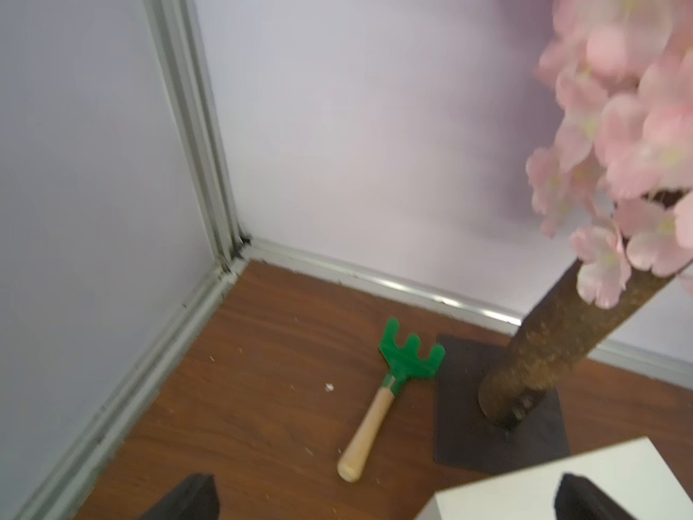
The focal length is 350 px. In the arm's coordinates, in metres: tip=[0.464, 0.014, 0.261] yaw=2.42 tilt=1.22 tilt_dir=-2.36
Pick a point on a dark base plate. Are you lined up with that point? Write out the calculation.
Dark base plate: at (467, 429)
Where the gripper would land if it went straight down: below the image
Error right in the image ~ 0.135 m
Error up in the image ~ 0.111 m
Image right, in the arm's axes = (cos(yaw), sin(yaw)) = (cos(2.42), sin(2.42)) = (-0.751, 0.661)
Image up, in the arm's axes = (-sin(yaw), cos(yaw)) = (-0.661, -0.751)
Move = error right * image right + error up * image up = 0.135 * (-0.751, 0.661) + 0.111 * (-0.661, -0.751) = (-0.175, 0.006) m
Goal = tip + move = (0.464, 0.014) + (-0.175, 0.006) = (0.289, 0.020) m
Distance to move = sqrt((-0.175)**2 + 0.006**2) = 0.175 m
Lined up (within 0.02 m)? 0.175 >= 0.02, so no
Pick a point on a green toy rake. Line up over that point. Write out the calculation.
Green toy rake: at (408, 361)
Where the gripper would land if it went straight down: below the image
Error right in the image ~ 0.077 m
Error up in the image ~ 0.179 m
Image right, in the arm's axes = (cos(yaw), sin(yaw)) = (cos(2.42), sin(2.42)) = (-0.751, 0.661)
Image up, in the arm's axes = (-sin(yaw), cos(yaw)) = (-0.661, -0.751)
Move = error right * image right + error up * image up = 0.077 * (-0.751, 0.661) + 0.179 * (-0.661, -0.751) = (-0.176, -0.084) m
Goal = tip + move = (0.464, 0.014) + (-0.176, -0.084) = (0.288, -0.070) m
Distance to move = sqrt((-0.176)**2 + (-0.084)**2) = 0.195 m
Lined up before moving (within 0.02 m)? 0.195 >= 0.02, so no
